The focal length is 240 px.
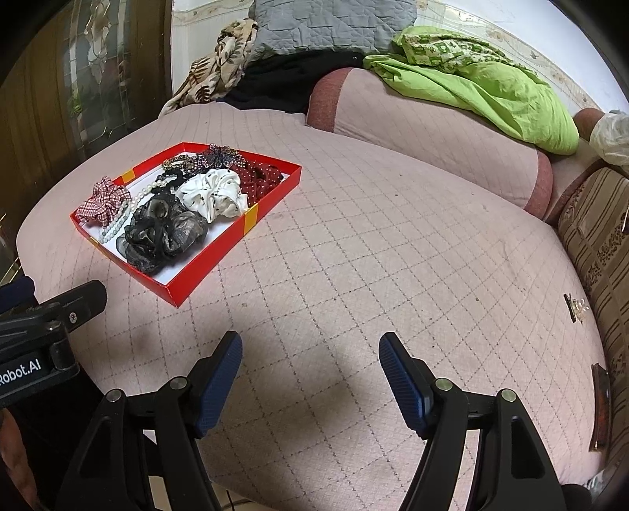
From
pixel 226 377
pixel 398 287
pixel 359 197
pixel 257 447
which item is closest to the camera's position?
pixel 226 377

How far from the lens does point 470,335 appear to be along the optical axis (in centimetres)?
20.9

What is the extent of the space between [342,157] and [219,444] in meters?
0.49

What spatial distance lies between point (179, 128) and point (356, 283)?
0.65 m

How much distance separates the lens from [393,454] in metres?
0.13

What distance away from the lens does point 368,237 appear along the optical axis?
290 millimetres

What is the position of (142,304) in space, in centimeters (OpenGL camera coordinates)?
(-15.7, -3.1, -18.6)

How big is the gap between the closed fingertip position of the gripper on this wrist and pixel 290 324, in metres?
0.07

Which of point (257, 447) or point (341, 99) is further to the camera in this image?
point (341, 99)

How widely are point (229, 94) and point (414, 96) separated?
2.073 ft

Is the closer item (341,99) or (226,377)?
(226,377)

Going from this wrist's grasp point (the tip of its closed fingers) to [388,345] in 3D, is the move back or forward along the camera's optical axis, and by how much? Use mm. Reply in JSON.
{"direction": "back", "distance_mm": 30}

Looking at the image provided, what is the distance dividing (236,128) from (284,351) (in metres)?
0.57

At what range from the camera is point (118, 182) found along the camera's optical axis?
280 millimetres

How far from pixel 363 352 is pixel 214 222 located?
0.697 feet

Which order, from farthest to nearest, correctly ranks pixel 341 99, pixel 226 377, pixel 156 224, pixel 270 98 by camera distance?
pixel 270 98
pixel 341 99
pixel 156 224
pixel 226 377

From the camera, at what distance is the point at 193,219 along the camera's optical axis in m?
0.20

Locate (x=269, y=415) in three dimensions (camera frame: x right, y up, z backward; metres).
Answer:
(-0.029, -0.102, -0.148)

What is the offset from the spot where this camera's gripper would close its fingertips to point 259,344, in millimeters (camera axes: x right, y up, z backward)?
(-41, -22, -52)

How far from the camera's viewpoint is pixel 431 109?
0.48 m

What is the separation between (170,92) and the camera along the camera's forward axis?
829 mm

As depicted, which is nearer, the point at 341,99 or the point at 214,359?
the point at 214,359

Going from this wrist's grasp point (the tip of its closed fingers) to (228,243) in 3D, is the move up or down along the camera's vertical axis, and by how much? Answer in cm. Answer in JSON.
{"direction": "up", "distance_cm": 6.4}

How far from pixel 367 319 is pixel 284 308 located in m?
0.07

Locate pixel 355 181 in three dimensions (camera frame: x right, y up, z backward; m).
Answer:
(0.075, 0.152, -0.384)

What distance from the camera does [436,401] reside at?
6.5cm

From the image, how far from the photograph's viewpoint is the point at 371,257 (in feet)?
0.88
